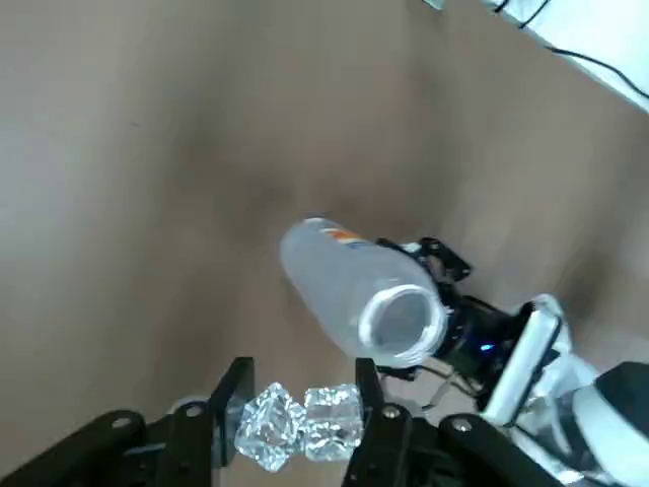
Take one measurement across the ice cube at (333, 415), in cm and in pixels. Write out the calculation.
Physical size ≈ 2.4 cm
Opposite edges: (333, 387), (333, 461)
Size in pixels = 461 - 387 = 74 px
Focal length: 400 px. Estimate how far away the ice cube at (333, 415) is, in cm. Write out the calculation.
Depth = focal length * physical size / size in pixels = 400 * 2.4 / 74 = 13.0 cm
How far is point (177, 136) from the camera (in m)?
0.42
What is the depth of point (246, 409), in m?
0.13
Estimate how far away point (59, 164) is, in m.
0.39
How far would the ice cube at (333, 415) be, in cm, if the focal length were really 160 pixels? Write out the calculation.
Depth = focal length * physical size / size in pixels = 160 * 2.4 / 74 = 5.2 cm
